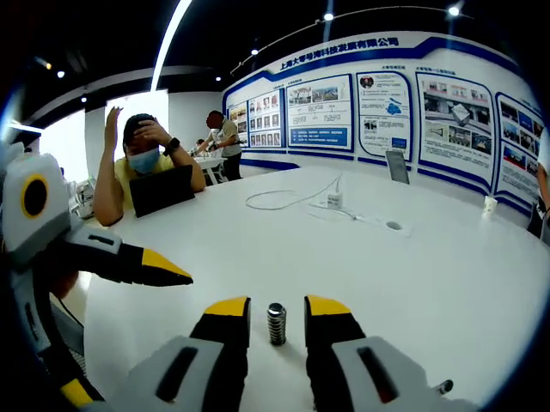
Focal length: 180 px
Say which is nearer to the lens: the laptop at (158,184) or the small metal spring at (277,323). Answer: the small metal spring
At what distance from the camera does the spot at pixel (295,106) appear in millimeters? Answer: 2496 mm
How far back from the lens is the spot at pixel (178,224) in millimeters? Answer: 401 mm
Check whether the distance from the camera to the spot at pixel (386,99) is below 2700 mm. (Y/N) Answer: Y
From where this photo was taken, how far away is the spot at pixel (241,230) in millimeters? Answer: 368 mm
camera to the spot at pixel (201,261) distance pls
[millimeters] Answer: 268 mm
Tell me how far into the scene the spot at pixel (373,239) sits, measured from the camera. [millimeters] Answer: 314 mm
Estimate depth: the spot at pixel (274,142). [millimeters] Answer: 3129 mm
